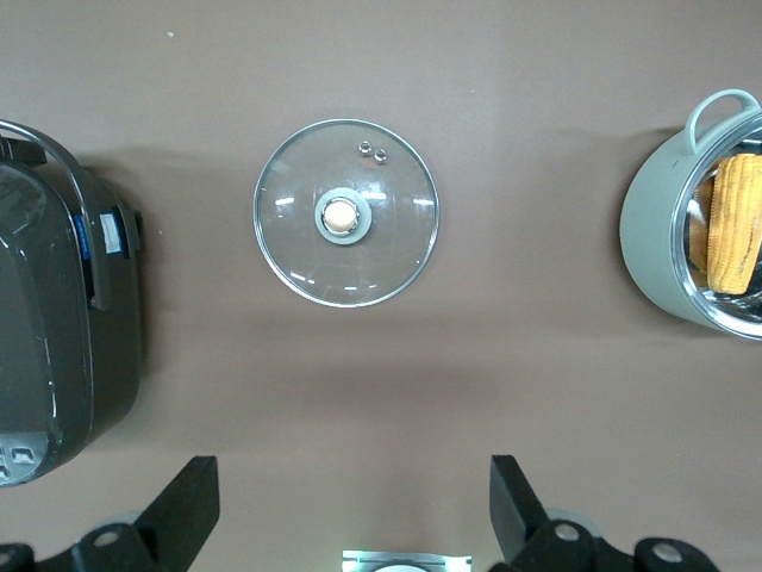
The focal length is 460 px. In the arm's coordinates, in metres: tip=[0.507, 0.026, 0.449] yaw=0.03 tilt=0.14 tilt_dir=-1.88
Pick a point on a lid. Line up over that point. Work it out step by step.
Lid: at (345, 215)
Spot straight below the gripper: (392, 263)
Gap right in the image ≈ -0.051 m
Gap up in the image ≈ 0.069 m
Image right, in the arm's axes = (cos(yaw), sin(yaw)) = (cos(0.03), sin(0.03)) = (1.000, 0.030)
Image up, in the arm's axes = (-sin(yaw), cos(yaw)) = (-0.030, 1.000)
Move = gap right × image right + gap up × image up = -0.051 × (1.000, 0.030) + 0.069 × (-0.030, 1.000) = (-0.053, 0.067) m
Goal = tip + move = (0.507, 0.026) + (-0.053, 0.067) = (0.454, 0.093) m
Distance to move = √((-0.053)² + 0.067²) = 0.085 m
Lined up before moving (within 0.02 m)? 0.085 ≥ 0.02, so no
